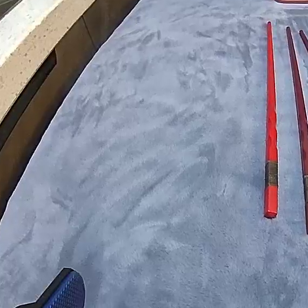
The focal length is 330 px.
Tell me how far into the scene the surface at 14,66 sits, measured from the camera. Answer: ~31.1 cm
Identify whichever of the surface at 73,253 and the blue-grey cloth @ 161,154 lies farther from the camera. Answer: The blue-grey cloth @ 161,154
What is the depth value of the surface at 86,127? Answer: ~29.7 cm
